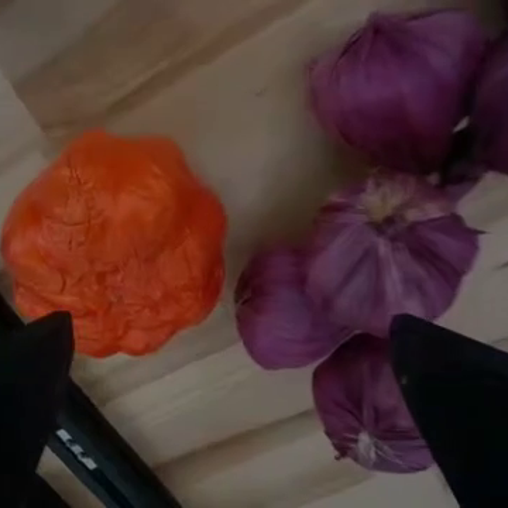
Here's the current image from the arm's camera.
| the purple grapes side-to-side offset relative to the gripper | 53 mm right |
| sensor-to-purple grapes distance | 138 mm |
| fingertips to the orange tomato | 34 mm left, 15 mm up, 28 mm forward |
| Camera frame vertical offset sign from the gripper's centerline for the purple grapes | up |
